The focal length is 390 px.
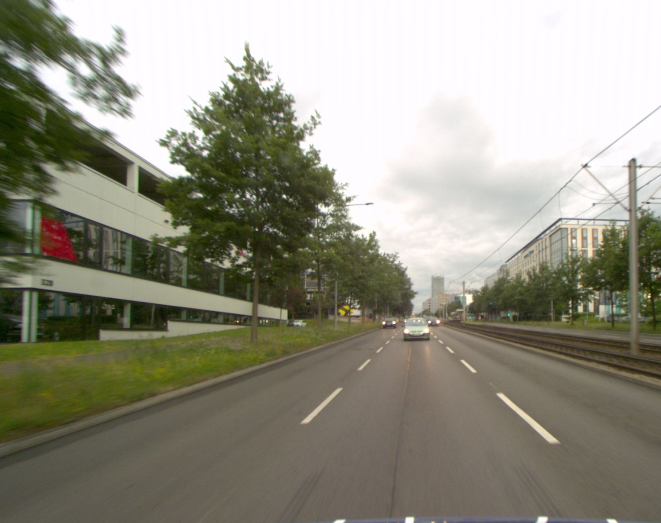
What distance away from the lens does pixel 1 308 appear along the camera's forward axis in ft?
20.0

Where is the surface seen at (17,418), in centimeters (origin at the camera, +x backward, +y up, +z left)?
(-681, -245, 464)

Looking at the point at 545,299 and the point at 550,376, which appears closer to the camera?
the point at 550,376

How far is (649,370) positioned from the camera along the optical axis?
9693 mm

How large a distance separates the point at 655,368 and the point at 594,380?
12.7 feet

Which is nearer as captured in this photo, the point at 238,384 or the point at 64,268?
the point at 238,384

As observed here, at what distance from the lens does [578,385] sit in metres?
7.47

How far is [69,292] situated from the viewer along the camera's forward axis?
2262cm

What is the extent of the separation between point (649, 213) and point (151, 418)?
4389cm

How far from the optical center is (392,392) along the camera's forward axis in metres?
8.39

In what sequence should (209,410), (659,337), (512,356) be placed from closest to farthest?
(209,410)
(512,356)
(659,337)

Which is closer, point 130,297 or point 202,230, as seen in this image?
point 202,230

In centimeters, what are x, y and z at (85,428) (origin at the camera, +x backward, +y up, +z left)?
(-667, -262, 368)

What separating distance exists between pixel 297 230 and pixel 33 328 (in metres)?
12.9

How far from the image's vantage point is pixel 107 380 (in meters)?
9.97

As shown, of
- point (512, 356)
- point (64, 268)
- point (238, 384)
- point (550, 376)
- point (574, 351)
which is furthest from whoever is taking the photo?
point (64, 268)

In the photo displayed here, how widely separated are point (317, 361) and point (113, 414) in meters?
8.81

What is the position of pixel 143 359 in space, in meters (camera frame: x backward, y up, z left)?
(-12.03, -2.81, 5.05)

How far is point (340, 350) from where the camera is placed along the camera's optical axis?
1978 centimetres

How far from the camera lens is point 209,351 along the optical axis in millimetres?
14506

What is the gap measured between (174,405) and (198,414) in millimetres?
1254

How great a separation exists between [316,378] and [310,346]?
956cm

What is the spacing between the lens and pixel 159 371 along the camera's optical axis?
444 inches
